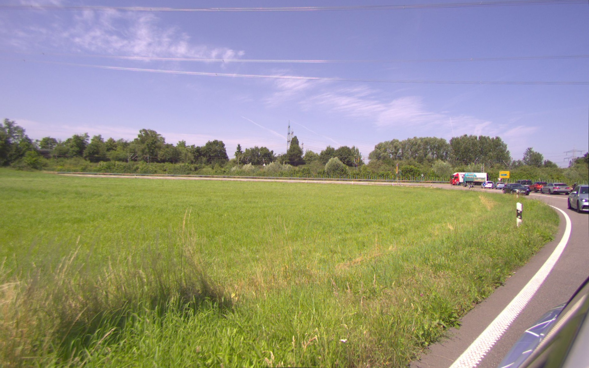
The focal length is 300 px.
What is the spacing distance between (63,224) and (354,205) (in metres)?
19.3

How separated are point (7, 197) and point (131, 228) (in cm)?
1720

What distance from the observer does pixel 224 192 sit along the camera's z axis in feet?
121

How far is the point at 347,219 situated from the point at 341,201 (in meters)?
12.4

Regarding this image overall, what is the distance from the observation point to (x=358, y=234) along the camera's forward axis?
1367cm

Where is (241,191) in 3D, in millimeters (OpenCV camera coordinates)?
(-6302, 1306, 39162)

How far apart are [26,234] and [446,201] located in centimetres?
3303

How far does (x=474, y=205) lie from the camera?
27104mm

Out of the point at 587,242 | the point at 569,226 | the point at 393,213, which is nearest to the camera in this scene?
the point at 587,242

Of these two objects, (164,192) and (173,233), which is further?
(164,192)

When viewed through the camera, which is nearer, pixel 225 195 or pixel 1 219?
pixel 1 219

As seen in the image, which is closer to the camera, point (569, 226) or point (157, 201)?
point (569, 226)

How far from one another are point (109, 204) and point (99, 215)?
537cm

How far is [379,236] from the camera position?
42.6 ft

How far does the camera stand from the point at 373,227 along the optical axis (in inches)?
620

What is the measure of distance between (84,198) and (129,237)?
16404 millimetres

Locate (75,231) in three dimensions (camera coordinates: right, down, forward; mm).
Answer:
(-8835, 2015, 12496)

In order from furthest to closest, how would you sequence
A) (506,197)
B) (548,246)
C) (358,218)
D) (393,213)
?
(506,197) → (393,213) → (358,218) → (548,246)

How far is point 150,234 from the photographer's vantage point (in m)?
11.9

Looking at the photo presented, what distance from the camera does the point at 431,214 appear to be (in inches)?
819

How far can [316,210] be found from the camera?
20709mm

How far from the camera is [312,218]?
17.5 meters

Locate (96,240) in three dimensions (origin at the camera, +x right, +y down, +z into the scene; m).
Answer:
(-7.07, 2.10, 11.11)
